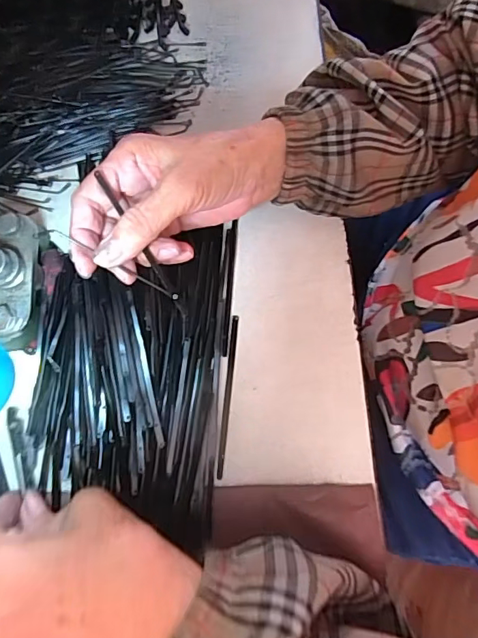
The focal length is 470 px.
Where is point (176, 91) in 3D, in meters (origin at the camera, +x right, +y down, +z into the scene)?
(-0.052, -0.188, 0.350)

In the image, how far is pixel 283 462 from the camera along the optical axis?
12.74 inches

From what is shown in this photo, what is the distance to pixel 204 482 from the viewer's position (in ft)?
1.050

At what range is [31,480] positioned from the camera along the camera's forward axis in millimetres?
316

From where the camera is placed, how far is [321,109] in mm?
275

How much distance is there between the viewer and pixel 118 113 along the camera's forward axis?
1.138 feet

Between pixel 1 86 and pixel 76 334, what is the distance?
20.7 cm

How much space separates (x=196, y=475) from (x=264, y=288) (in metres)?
0.126

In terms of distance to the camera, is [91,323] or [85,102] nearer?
[91,323]

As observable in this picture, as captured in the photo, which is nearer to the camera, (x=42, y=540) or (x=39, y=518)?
(x=42, y=540)

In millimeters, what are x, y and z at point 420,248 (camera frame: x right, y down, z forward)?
(132, -55, 338)

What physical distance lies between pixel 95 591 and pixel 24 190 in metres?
0.261

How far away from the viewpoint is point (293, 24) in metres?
0.369

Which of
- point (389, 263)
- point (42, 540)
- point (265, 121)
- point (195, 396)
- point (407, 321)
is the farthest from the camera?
point (389, 263)

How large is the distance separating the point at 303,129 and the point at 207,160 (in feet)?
0.227

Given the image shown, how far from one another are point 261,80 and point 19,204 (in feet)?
0.721

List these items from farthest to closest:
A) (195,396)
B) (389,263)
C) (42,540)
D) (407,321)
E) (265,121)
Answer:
1. (389,263)
2. (407,321)
3. (195,396)
4. (265,121)
5. (42,540)

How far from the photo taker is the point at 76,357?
1.021ft

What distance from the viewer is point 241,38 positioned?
366 mm

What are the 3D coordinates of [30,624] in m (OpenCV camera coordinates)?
(-0.089, 0.123, 0.233)

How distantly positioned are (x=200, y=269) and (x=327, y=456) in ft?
0.478

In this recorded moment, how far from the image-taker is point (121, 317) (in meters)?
0.312

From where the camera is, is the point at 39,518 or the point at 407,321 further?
the point at 407,321
